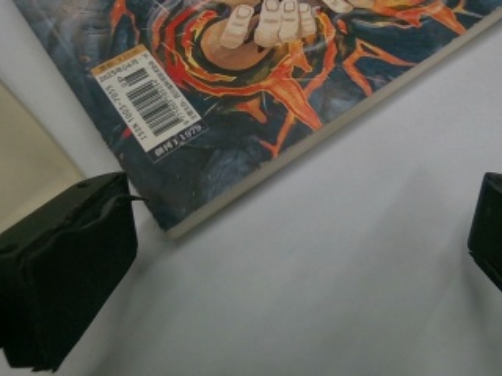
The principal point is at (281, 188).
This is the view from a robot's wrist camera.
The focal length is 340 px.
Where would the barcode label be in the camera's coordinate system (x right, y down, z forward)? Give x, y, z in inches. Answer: -1.8, -1.2, 4.6
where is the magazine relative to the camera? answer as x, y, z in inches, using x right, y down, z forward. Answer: -0.3, -1.4, 4.7
